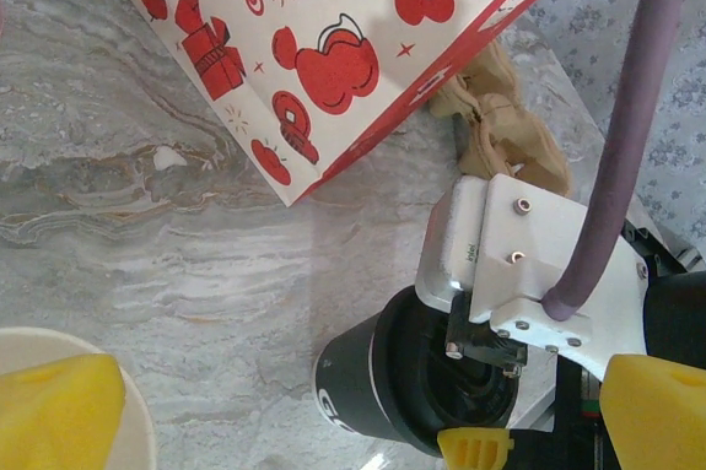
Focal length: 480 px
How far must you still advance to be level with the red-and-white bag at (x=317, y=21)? 0.198 m
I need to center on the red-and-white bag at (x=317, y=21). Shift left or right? Left
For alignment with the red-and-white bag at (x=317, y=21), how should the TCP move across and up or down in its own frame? Left: 0.023 m; up: 0.048 m
